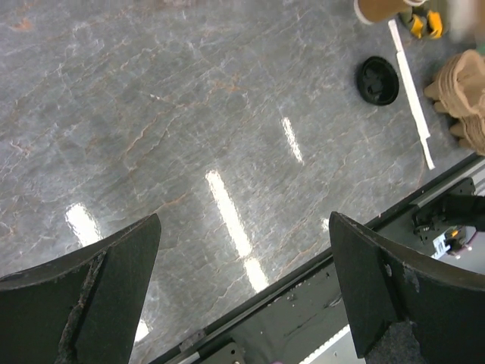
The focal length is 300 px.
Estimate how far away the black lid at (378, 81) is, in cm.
53.8
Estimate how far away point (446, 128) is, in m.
0.630
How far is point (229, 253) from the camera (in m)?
0.433
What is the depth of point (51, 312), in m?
0.067
